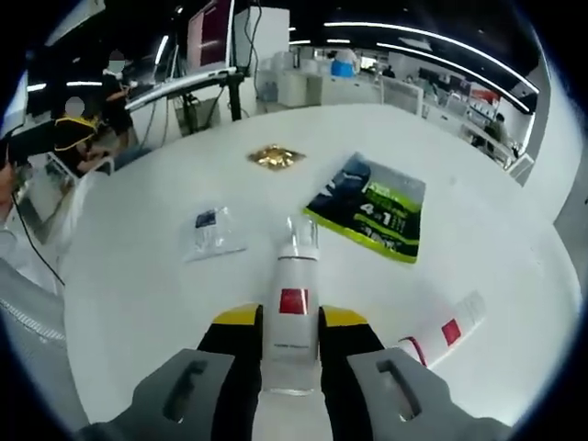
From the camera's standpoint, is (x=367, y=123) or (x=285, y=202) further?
(x=367, y=123)

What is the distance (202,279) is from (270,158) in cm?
19.3

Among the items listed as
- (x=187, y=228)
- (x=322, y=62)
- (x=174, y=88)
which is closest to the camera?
(x=187, y=228)

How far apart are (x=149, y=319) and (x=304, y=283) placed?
12.5cm

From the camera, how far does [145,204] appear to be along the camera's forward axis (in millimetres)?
203

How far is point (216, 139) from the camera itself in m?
0.34

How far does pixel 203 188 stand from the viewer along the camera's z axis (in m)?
0.22

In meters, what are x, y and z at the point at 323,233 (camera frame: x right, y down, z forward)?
(0.030, 0.011, 0.172)

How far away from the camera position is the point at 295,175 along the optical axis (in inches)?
9.31

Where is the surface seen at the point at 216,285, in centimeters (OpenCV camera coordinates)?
(-5.6, 4.9, 13.5)

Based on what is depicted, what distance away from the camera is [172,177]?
24.3cm

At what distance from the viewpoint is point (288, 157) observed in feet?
0.89

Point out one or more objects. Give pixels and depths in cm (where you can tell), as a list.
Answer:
- gold wrapper (274, 156): 27.2 cm
- green packet (372, 207): 19.4 cm
- white bench (138, 304): 11.5 cm
- clear sachet (211, 231)
- white tube (294, 312): 9.7 cm

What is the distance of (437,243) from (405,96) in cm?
175.4

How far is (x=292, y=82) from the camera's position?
8.714ft

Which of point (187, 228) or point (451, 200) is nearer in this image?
point (187, 228)

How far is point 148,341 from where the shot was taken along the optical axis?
0.10 meters

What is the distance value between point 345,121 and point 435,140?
29.4 cm
